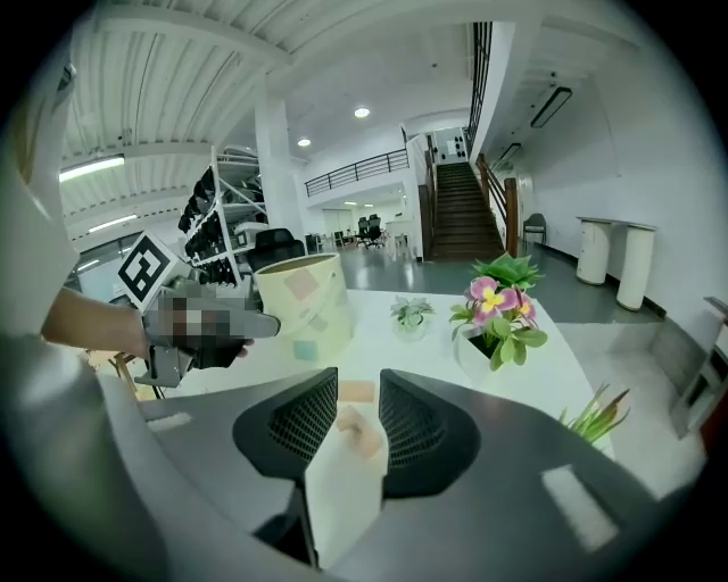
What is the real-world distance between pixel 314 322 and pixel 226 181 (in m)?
2.09

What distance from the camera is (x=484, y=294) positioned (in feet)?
0.59

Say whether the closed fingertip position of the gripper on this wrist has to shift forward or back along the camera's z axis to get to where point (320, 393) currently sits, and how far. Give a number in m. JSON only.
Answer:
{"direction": "back", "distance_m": 0.027}

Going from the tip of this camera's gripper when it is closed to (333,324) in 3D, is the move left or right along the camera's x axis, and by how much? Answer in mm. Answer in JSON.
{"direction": "left", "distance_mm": 45}

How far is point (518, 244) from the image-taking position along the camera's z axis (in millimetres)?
1980

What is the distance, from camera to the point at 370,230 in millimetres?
5097

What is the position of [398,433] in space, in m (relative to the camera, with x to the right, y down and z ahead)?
(0.021, 0.087, 0.082)

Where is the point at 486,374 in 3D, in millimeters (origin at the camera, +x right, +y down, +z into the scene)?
(163, 116, 183)

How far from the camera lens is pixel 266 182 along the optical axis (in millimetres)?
1334

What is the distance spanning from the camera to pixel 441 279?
203.9cm

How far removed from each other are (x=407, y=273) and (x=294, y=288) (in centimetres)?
235.3

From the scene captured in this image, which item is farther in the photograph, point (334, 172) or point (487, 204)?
point (334, 172)

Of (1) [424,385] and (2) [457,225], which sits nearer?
(1) [424,385]

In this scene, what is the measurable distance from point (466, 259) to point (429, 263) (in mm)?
606

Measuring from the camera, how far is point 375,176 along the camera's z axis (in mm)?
5247

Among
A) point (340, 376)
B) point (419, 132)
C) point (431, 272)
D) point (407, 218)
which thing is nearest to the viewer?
point (340, 376)

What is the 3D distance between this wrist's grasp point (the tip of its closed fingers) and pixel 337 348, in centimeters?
23.1

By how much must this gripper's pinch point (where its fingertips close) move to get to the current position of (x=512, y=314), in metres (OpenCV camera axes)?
(0.173, -0.022, 0.048)

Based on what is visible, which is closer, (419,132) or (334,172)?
(419,132)

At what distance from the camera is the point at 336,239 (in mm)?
5631

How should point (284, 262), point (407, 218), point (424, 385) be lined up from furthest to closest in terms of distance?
point (407, 218) → point (284, 262) → point (424, 385)

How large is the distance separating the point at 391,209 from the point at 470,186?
244.9cm

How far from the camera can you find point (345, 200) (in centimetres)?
576.9

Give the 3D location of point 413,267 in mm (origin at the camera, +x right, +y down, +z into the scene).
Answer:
(818, -300, 2672)

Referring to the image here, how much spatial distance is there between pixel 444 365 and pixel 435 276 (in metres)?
2.07

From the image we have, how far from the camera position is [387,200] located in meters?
5.43

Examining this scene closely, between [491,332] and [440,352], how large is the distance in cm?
14.4
